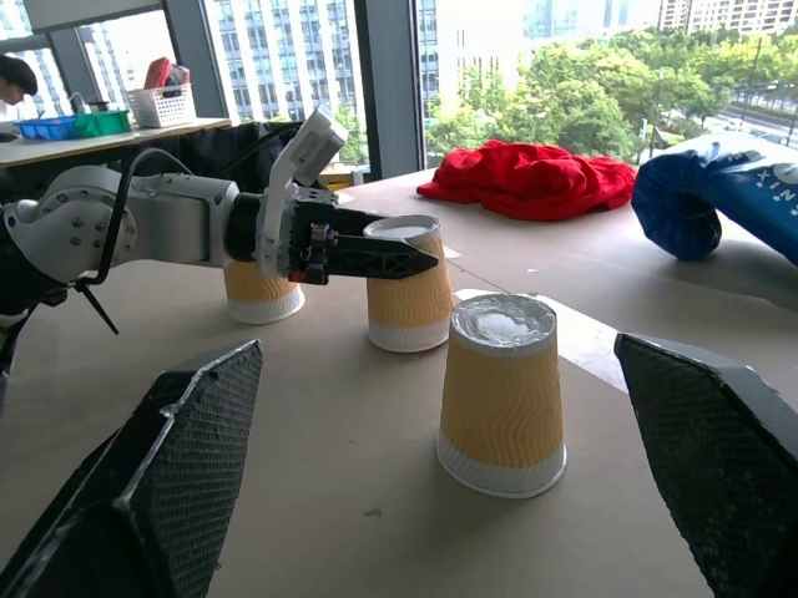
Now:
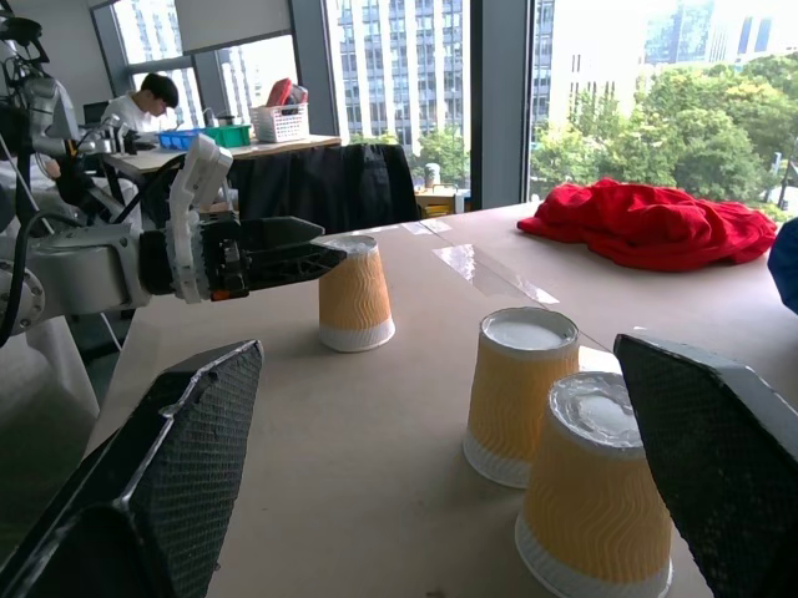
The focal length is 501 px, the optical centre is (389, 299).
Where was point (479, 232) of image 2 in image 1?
[381, 199]
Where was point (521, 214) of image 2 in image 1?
[420, 181]
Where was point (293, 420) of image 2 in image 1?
hidden
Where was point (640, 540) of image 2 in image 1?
[537, 428]
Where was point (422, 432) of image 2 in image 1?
[342, 380]
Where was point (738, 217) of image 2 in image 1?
[608, 167]
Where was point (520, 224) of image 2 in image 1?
[419, 190]
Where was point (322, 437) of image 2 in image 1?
hidden
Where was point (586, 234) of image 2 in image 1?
[480, 193]
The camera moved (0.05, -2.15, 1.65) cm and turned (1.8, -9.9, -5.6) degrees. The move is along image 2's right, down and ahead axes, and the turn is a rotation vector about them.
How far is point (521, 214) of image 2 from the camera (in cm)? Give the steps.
In image 1: (420, 181)
Lens distortion: small
Without the rotation = (420, 181) rotated by (-1.8, 9.9, 5.6) degrees = (519, 202)
Parallax in y = 202 - 214 = -12 px
Pixels from centre = 202 - 299 = -97 px
Depth = (focal length * move down - pixels from centre * move ahead) / parallax = (501 * (-2.15) - (-97) * 1.65) / (-12) = (-1077.15 - (-160.05)) / (-12) = -917.1 / (-12) = 76.4 cm
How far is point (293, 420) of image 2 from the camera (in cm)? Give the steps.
In image 1: hidden, so can't triangulate
Estimated depth ≈ 34.6 cm
